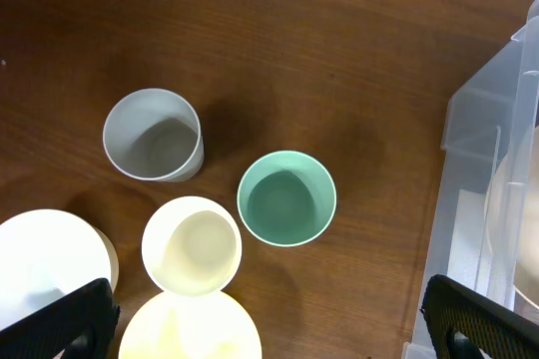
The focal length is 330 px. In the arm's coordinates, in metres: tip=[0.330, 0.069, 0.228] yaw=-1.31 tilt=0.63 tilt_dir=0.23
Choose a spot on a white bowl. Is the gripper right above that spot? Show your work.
White bowl: pixel (45, 253)
Where the gripper would land: (265, 254)
Error right in the image ≈ -0.219 m
Error up in the image ≈ -0.003 m
Image right, in the arm's axes = (cos(yaw), sin(yaw)) = (cos(-1.31), sin(-1.31)) = (0.258, -0.966)
Image up, in the arm's axes = (-sin(yaw), cos(yaw)) = (0.966, 0.258)
Move = error right × image right + error up × image up = -0.219 × (0.258, -0.966) + (-0.003) × (0.966, 0.258) = (-0.059, 0.211) m
New position = tip + move = (0.330, 0.069) + (-0.059, 0.211) = (0.271, 0.280) m
Length of the move = √((-0.059)² + 0.211²) = 0.219 m
Lined up (within 0.02 m)? 0.219 ≥ 0.02, so no
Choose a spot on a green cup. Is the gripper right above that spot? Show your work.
Green cup: pixel (286, 192)
Where the gripper would land: (265, 254)
Error right in the image ≈ 0.021 m
Error up in the image ≈ 0.063 m
Image right, in the arm's axes = (cos(yaw), sin(yaw)) = (cos(-1.31), sin(-1.31)) = (0.258, -0.966)
Image up, in the arm's axes = (-sin(yaw), cos(yaw)) = (0.966, 0.258)
Move = error right × image right + error up × image up = 0.021 × (0.258, -0.966) + 0.063 × (0.966, 0.258) = (0.066, -0.004) m
New position = tip + move = (0.330, 0.069) + (0.066, -0.004) = (0.396, 0.065) m
Length of the move = √(0.066² + (-0.004)²) = 0.066 m
Lined up (within 0.02 m)? 0.066 ≥ 0.02, so no
